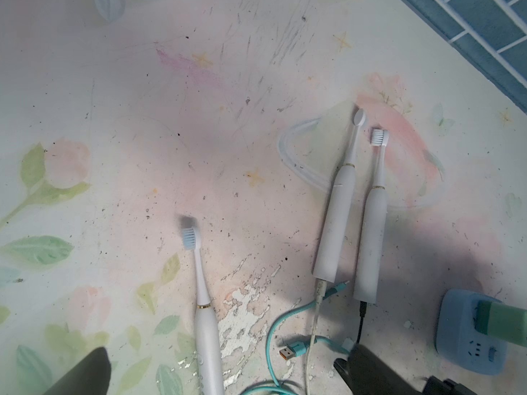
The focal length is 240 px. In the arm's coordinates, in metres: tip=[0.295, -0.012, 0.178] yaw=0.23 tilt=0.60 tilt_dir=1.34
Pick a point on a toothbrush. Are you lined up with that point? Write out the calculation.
Toothbrush: pixel (377, 198)
Spot straight below the gripper: (182, 274)
Gap right in the image ≈ 0.240 m
Gap up in the image ≈ 0.079 m
Image right, in the arm's axes = (cos(yaw), sin(yaw)) = (cos(0.23), sin(0.23)) = (0.974, 0.228)
Image up, in the arm's axes = (-sin(yaw), cos(yaw)) = (-0.228, 0.974)
Move = gap right × image right + gap up × image up = 0.240 × (0.974, 0.228) + 0.079 × (-0.228, 0.974) = (0.216, 0.132) m
Target = tip + move = (0.295, -0.012) + (0.216, 0.132) = (0.511, 0.120) m
Length of the move = √(0.216² + 0.132²) = 0.253 m
Lined up (within 0.02 m)? 0.253 ≥ 0.02, so no
